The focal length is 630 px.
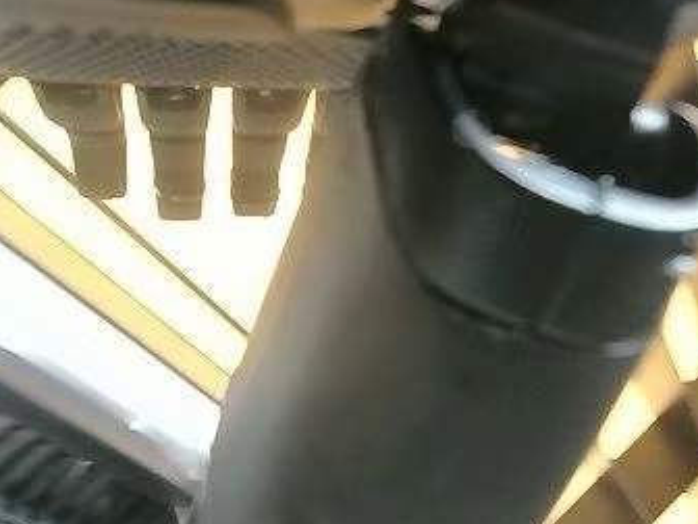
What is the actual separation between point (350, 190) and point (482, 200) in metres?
0.012

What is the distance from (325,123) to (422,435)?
33 mm

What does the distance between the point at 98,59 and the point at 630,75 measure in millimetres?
54

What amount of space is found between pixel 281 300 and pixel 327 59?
0.026m

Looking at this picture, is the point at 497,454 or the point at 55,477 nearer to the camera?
the point at 497,454

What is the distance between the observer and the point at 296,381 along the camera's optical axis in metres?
0.066

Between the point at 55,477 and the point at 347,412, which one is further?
the point at 55,477

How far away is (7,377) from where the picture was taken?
306 mm

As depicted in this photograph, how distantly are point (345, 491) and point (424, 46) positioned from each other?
0.148 ft

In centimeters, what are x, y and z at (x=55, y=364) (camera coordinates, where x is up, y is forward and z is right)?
(-5.8, 33.3, -16.4)

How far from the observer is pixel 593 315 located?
5.7 cm

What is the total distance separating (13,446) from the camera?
1.064ft

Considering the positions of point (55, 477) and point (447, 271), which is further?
point (55, 477)

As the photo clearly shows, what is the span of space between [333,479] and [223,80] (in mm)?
48

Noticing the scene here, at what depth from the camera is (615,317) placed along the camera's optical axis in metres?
0.057

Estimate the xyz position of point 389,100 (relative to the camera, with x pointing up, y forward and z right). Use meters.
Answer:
(0.014, 0.056, 0.003)

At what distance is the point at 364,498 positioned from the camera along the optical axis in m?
0.067

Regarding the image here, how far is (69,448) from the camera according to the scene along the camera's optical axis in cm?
34.2

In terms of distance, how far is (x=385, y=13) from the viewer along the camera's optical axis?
5.8 centimetres

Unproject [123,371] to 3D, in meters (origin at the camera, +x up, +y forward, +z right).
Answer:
(-0.069, 0.376, -0.140)

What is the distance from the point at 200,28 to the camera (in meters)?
0.060
